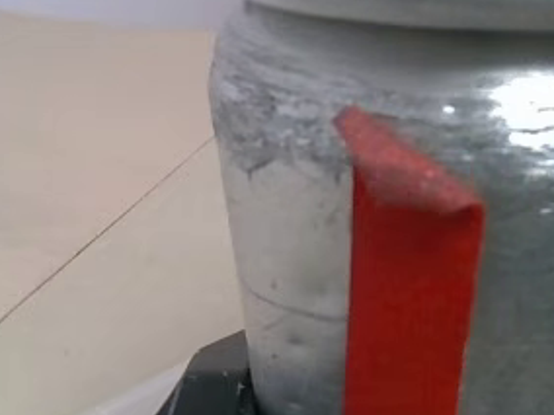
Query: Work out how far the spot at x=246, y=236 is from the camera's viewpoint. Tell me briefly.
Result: I'd estimate 6.7 cm.
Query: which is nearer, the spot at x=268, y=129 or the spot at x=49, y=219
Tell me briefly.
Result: It looks like the spot at x=268, y=129 is nearer.
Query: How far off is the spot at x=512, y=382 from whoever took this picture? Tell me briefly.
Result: 5.9 cm from the camera.
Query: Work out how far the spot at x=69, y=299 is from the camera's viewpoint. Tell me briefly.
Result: 33.9 cm or so.
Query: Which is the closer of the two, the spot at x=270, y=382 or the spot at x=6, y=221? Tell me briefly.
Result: The spot at x=270, y=382 is nearer the lens.
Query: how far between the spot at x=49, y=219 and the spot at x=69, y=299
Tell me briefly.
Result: Looks like 7.5 cm.
